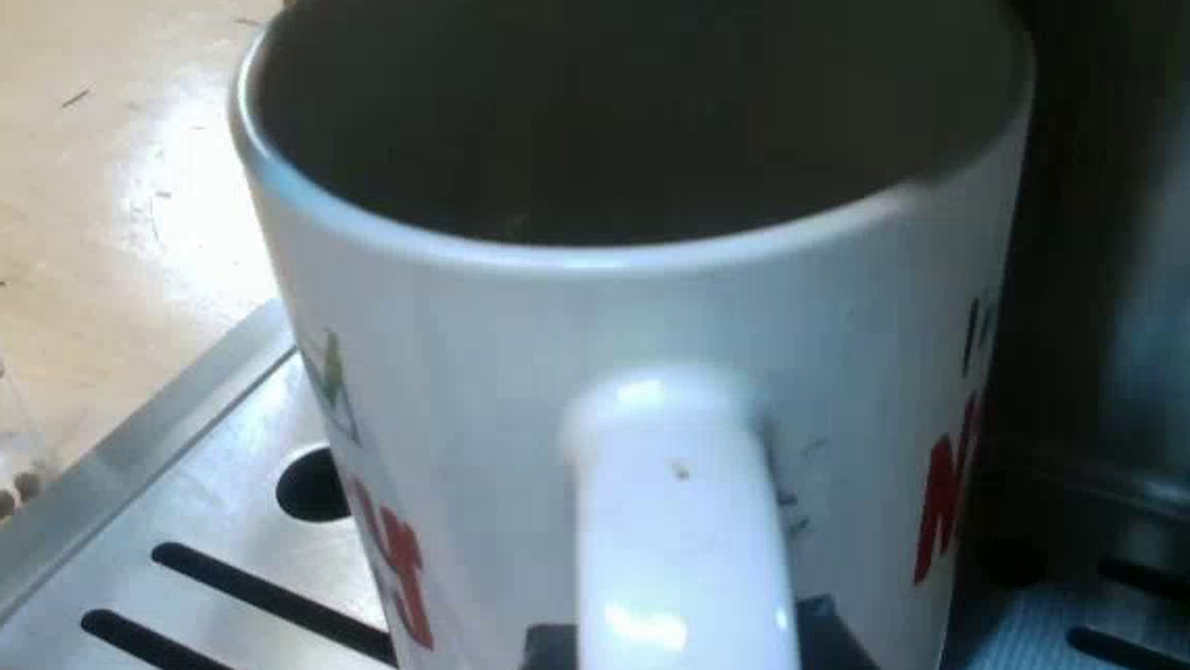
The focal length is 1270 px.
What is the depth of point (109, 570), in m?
0.210
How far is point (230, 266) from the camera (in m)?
0.359
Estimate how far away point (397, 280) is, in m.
0.117
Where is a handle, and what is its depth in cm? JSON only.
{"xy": [687, 585], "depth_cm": 9.5}
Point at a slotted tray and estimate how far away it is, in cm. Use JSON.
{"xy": [184, 610], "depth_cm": 20.2}
